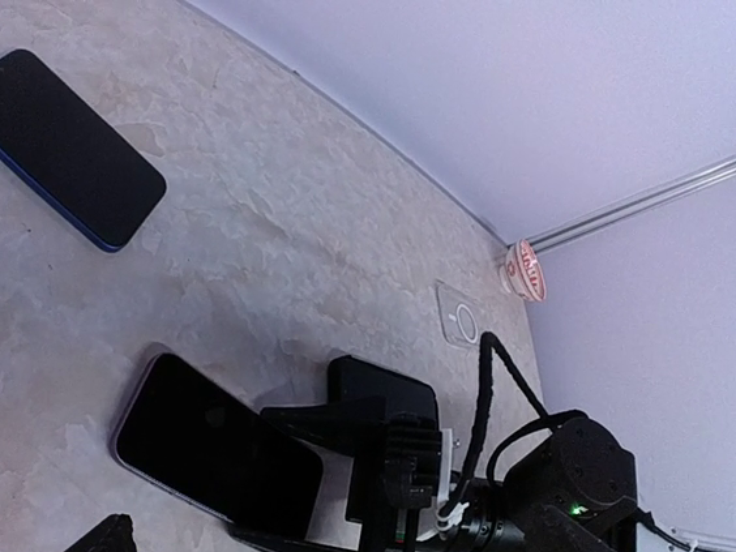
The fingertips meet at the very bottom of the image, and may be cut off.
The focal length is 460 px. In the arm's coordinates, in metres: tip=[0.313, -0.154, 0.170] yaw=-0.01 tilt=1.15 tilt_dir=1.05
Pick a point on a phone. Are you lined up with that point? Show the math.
Phone: pixel (15, 105)
Where the gripper would land if it went straight down: (88, 520)
Gap right in the picture ≈ -0.104 m
Gap up in the picture ≈ 0.212 m
Picture right, in the arm's axes = (cos(yaw), sin(yaw)) = (cos(-0.01), sin(-0.01)) = (1.000, -0.010)
Picture up, in the arm's axes = (-sin(yaw), cos(yaw)) = (0.010, 1.000)
Move = gap right * picture right + gap up * picture up = -0.104 * (1.000, -0.010) + 0.212 * (0.010, 1.000) = (-0.102, 0.213) m
Target = tip + move = (0.313, -0.154) + (-0.102, 0.213) = (0.211, 0.059) m
Distance to move = sqrt((-0.102)^2 + 0.213^2) = 0.236 m
Lined up (within 0.02 m)? 0.236 >= 0.02, so no
